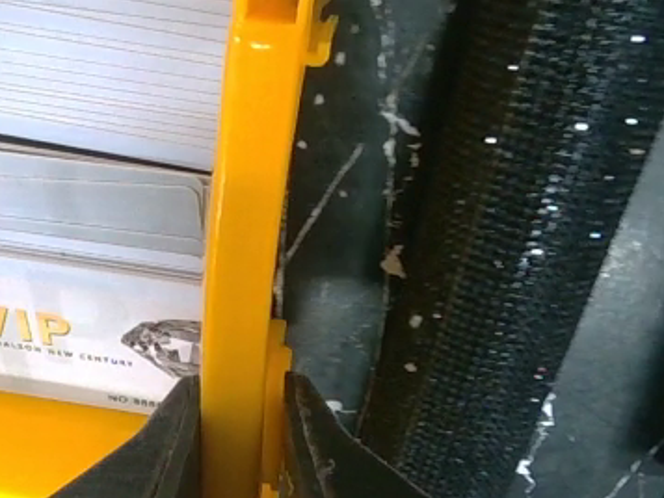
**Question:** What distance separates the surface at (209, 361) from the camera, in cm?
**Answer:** That's 11.3 centimeters.

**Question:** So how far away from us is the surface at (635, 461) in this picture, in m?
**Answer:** Its depth is about 0.207 meters.

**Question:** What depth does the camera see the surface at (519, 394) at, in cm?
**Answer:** About 16.3 centimeters from the camera.

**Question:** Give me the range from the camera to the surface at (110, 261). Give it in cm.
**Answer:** 16.8 centimeters, roughly.

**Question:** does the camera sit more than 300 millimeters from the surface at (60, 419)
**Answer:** no

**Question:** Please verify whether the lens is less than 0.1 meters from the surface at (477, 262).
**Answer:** no

